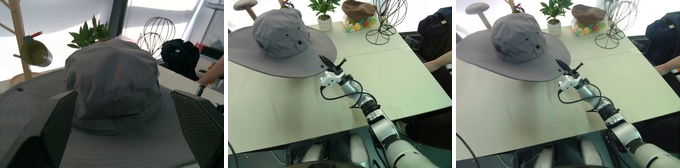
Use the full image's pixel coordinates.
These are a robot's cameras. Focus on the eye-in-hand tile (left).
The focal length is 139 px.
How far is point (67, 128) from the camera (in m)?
0.09
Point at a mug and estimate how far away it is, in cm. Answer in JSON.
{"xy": [35, 54], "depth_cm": 45.4}
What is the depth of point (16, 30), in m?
0.40
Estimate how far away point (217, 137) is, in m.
0.06
